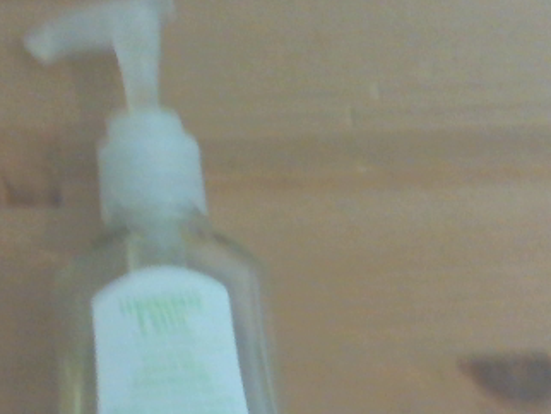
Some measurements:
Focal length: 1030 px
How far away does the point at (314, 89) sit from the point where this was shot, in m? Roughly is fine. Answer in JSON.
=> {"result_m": 0.29}
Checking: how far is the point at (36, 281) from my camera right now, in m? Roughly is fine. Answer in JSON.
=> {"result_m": 0.27}
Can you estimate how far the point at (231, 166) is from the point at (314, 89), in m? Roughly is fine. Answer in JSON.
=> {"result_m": 0.03}
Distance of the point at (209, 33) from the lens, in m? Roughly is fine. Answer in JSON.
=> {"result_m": 0.30}
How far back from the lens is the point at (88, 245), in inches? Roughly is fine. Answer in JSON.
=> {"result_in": 11}
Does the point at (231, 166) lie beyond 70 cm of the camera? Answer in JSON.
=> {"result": false}
